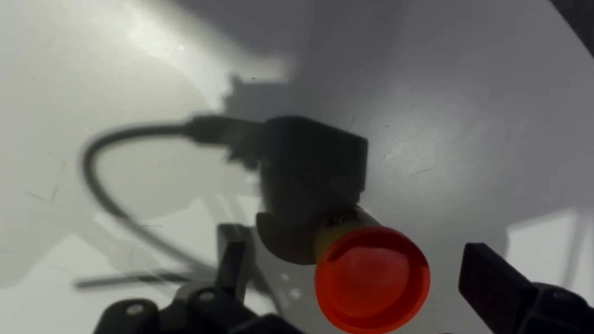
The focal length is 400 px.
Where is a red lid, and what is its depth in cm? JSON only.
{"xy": [373, 281], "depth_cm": 18.0}
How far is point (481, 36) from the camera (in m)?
0.20
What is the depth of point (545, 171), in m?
0.22
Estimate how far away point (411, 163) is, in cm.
21.7
